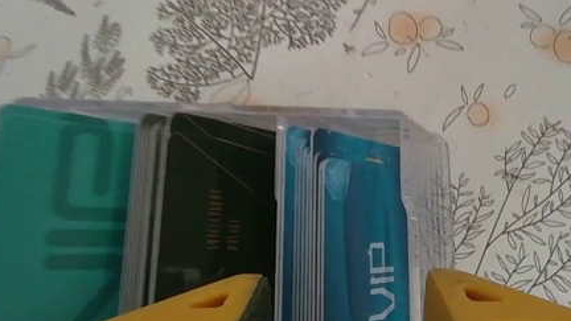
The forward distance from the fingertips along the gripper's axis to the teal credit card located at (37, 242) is 2.4 centimetres.
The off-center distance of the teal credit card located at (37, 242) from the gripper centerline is 7.1 centimetres to the left.
